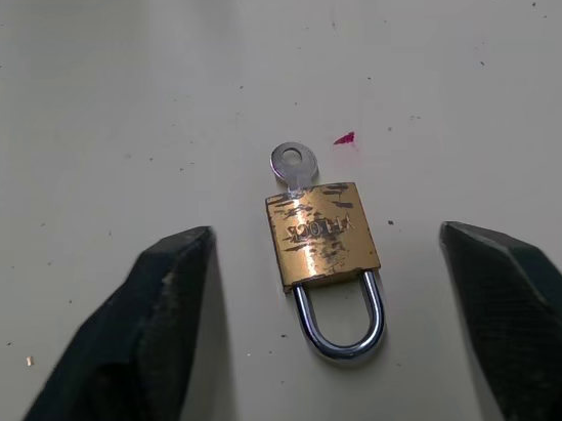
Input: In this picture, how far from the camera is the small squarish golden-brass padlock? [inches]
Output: 3.9 inches
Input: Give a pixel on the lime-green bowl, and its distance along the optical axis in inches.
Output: can't see any lime-green bowl
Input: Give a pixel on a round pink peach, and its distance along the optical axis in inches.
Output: round pink peach not visible
